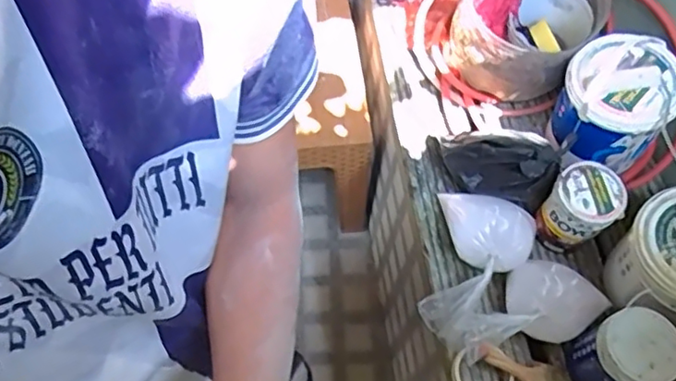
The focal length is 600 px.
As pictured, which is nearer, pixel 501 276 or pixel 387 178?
pixel 501 276

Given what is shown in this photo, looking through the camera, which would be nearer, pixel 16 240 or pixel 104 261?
pixel 16 240

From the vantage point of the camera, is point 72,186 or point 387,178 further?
point 387,178

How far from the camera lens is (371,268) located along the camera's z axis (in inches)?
62.87

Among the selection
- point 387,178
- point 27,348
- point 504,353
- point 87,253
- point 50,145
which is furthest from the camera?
point 387,178

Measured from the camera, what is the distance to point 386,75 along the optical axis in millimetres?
1196

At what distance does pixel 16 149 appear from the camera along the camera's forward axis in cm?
26.0

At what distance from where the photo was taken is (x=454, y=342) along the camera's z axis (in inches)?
36.69

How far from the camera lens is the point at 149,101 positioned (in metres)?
0.319

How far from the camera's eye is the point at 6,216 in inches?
10.73

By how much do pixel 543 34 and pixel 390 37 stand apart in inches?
12.65

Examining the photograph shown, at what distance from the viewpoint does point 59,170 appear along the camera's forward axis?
0.929ft

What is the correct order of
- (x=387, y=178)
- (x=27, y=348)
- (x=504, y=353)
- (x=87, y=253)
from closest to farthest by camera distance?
1. (x=87, y=253)
2. (x=27, y=348)
3. (x=504, y=353)
4. (x=387, y=178)

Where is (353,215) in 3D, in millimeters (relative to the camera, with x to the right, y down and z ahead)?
(40, 66, 1569)

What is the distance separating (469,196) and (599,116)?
244 millimetres

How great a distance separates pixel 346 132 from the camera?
123.1 centimetres

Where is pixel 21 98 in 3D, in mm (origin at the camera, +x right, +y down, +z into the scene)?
(-130, -38, 247)

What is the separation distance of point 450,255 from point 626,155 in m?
0.347

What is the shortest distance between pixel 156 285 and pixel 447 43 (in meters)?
0.919

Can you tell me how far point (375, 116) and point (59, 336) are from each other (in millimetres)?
989

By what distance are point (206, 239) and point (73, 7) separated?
0.218m

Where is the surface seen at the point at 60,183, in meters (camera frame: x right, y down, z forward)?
(-0.133, -0.003, 0.288)

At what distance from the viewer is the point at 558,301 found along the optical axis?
3.080 ft
